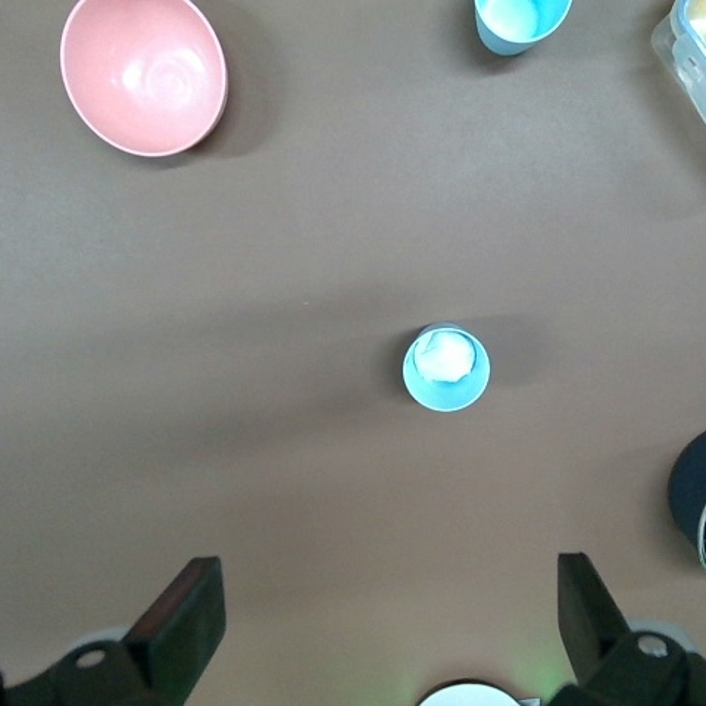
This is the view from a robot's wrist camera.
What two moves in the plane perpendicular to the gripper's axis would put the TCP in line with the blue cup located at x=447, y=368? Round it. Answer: Move 3 cm to the right and 0 cm up to align with the blue cup located at x=447, y=368.
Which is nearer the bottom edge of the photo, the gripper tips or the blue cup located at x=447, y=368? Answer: The gripper tips are closer to the bottom edge than the blue cup located at x=447, y=368.
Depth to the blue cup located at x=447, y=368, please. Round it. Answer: Roughly 56 cm.
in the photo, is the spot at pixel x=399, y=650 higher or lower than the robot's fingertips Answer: The spot at pixel x=399, y=650 is lower in the photo.
